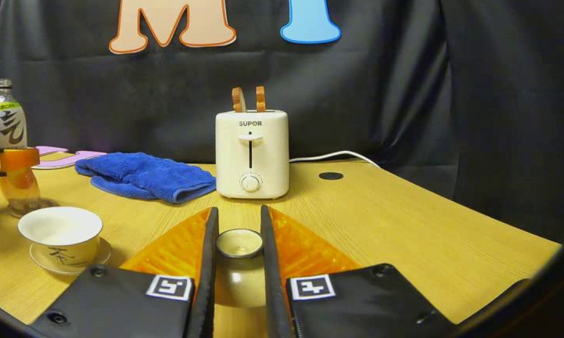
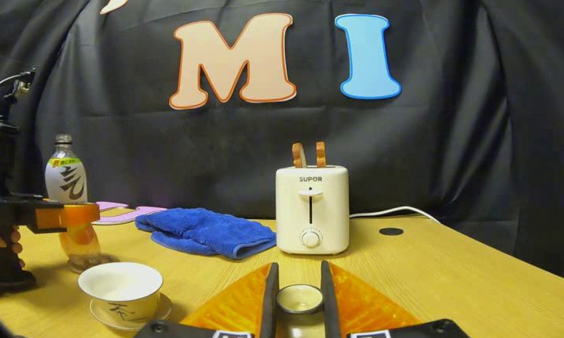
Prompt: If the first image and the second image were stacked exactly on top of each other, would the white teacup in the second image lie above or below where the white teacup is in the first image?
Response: below

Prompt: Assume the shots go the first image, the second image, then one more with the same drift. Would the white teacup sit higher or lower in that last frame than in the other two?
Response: lower

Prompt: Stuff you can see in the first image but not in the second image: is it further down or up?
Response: down

